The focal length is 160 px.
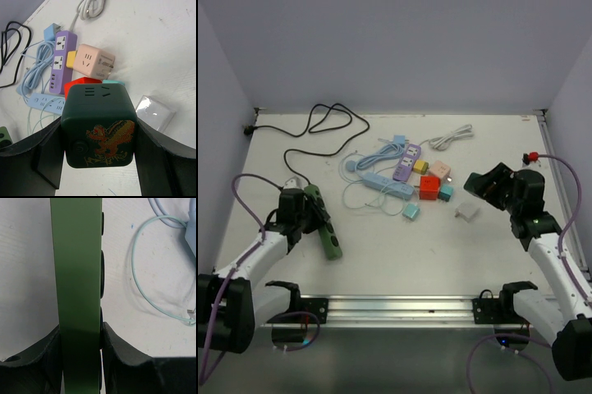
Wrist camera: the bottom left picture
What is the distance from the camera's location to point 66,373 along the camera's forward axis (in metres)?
0.12

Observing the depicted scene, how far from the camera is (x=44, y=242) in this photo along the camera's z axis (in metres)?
0.15

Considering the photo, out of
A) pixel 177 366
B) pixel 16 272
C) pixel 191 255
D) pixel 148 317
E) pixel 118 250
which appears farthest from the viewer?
pixel 191 255

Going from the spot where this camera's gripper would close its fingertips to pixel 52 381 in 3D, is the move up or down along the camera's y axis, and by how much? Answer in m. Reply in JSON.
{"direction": "down", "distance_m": 0.021}

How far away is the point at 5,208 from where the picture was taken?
0.431 feet

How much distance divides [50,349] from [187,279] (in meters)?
0.24

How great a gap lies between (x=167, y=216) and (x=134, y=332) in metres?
0.16

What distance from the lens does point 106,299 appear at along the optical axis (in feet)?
0.63

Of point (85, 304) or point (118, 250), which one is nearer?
point (85, 304)

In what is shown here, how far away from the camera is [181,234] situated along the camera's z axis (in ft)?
0.77

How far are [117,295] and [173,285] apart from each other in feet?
0.34

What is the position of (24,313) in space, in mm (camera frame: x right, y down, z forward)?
(-72, 17, 152)

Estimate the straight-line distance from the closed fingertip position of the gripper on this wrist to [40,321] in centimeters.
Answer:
4.8

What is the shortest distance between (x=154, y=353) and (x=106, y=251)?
0.17m

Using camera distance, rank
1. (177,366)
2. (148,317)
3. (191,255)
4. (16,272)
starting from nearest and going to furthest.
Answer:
(177,366) < (16,272) < (148,317) < (191,255)

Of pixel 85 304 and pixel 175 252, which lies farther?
pixel 175 252

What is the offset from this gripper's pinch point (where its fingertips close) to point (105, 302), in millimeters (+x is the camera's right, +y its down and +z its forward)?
(22, -18, 44)

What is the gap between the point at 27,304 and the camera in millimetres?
152

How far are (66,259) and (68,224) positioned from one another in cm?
1.8

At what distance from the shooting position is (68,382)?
0.393ft

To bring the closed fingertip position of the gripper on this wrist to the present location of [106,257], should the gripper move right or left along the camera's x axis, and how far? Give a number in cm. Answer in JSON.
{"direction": "right", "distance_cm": 2.2}

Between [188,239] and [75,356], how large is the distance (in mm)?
206

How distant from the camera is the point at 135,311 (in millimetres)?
216

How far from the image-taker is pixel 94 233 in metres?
0.09

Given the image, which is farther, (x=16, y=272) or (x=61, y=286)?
(x=16, y=272)

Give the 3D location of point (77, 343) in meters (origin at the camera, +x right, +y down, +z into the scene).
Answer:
(-0.014, 0.032, 0.108)

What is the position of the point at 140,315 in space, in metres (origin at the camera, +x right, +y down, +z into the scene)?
(0.059, 0.026, 0.222)
